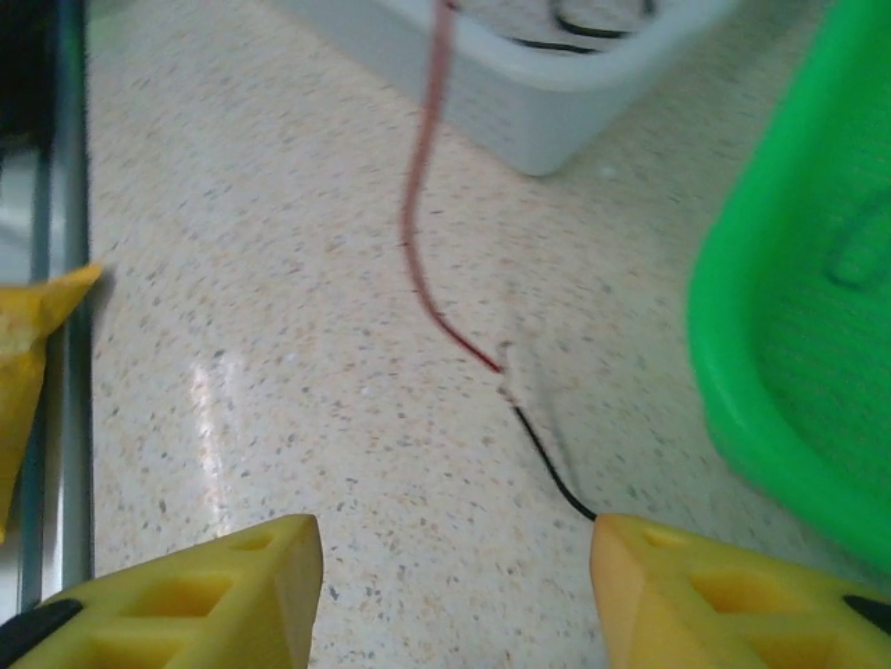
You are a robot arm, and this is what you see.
Suppose the picture is shown in a mirror. Does the green basket @ (790, 293) then appear on the left?
yes
If the image were cropped to keep only x >= width / 2, would the part of the green basket @ (790, 293) be cut out?
no
